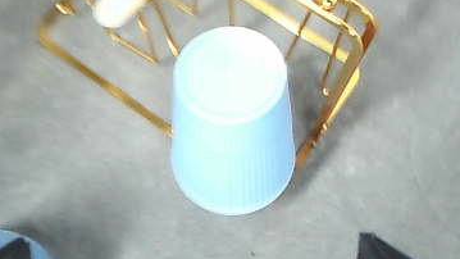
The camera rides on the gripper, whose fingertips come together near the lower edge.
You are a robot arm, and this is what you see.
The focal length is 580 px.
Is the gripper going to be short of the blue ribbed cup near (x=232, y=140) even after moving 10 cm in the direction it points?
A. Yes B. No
A.
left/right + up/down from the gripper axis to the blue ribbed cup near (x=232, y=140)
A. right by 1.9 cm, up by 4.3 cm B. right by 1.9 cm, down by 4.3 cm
B.
